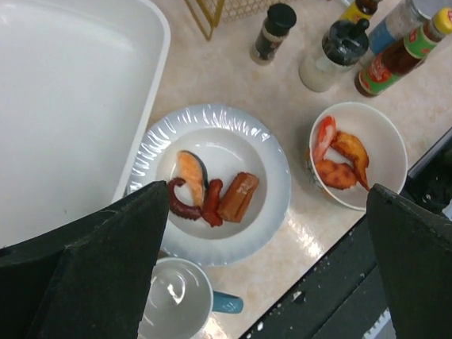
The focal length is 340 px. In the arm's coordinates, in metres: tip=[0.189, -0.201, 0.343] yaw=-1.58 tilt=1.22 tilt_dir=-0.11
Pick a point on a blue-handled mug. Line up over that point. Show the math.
Blue-handled mug: at (182, 301)
Where the gripper would land: (198, 240)
Offset right in the image ≈ -0.015 m
Offset up in the image ≈ -0.065 m
Image right, in the arm's axes = (cos(yaw), sin(yaw)) = (cos(-1.58), sin(-1.58)) = (-0.009, -1.000)
Image up, in the arm's axes = (-sin(yaw), cos(yaw)) = (1.000, -0.009)
Move = offset right * image right + offset up * image up = -0.015 * (-0.009, -1.000) + (-0.065) * (1.000, -0.009) = (-0.065, 0.016) m
New position = tip + move = (0.189, -0.201) + (-0.065, 0.016) = (0.124, -0.185) m
Distance to move = sqrt((-0.065)^2 + 0.016^2) = 0.067 m
Lined up before the move (within 0.02 m)? 0.067 >= 0.02, so no
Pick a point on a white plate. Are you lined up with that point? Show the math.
White plate: at (212, 130)
Where the gripper would land: (198, 240)
Offset right in the image ≈ 0.011 m
Offset up in the image ≈ 0.145 m
Image right, in the arm's axes = (cos(yaw), sin(yaw)) = (cos(-1.58), sin(-1.58)) = (-0.009, -1.000)
Image up, in the arm's axes = (-sin(yaw), cos(yaw)) = (1.000, -0.009)
Move = offset right * image right + offset up * image up = 0.011 * (-0.009, -1.000) + 0.145 * (1.000, -0.009) = (0.145, -0.012) m
New position = tip + move = (0.189, -0.201) + (0.145, -0.012) = (0.334, -0.213) m
Distance to move = sqrt(0.145^2 + (-0.012)^2) = 0.145 m
Lined up (within 0.02 m)? 0.145 >= 0.02, so no
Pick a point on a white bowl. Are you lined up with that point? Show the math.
White bowl: at (362, 121)
Where the gripper would land: (198, 240)
Offset right in the image ≈ 0.234 m
Offset up in the image ≈ 0.180 m
Image right, in the arm's axes = (cos(yaw), sin(yaw)) = (cos(-1.58), sin(-1.58)) = (-0.009, -1.000)
Image up, in the arm's axes = (-sin(yaw), cos(yaw)) = (1.000, -0.009)
Move = offset right * image right + offset up * image up = 0.234 * (-0.009, -1.000) + 0.180 * (1.000, -0.009) = (0.178, -0.236) m
New position = tip + move = (0.189, -0.201) + (0.178, -0.236) = (0.367, -0.437) m
Distance to move = sqrt(0.178^2 + (-0.236)^2) = 0.296 m
Lined up (within 0.02 m)? 0.296 >= 0.02, so no
